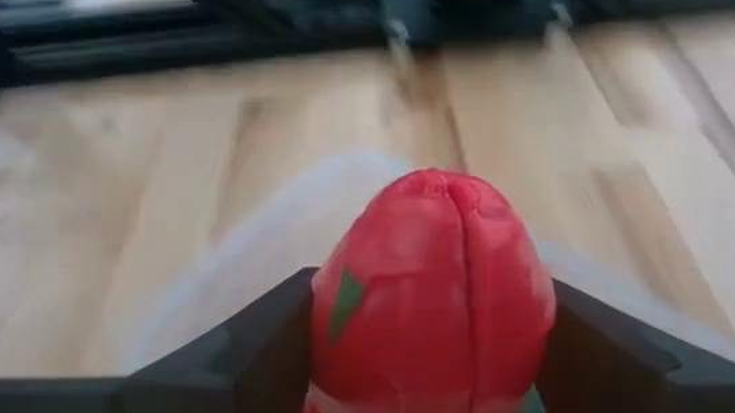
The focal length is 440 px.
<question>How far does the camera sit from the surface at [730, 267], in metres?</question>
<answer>0.187</answer>
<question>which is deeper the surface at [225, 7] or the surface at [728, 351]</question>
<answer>surface at [225, 7]</answer>
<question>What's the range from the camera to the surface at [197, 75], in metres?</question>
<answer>0.329</answer>
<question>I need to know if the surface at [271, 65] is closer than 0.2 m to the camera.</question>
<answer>No</answer>
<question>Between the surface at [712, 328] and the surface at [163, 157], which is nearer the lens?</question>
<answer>surface at [712, 328]</answer>
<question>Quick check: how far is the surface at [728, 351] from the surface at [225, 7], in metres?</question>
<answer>0.336</answer>
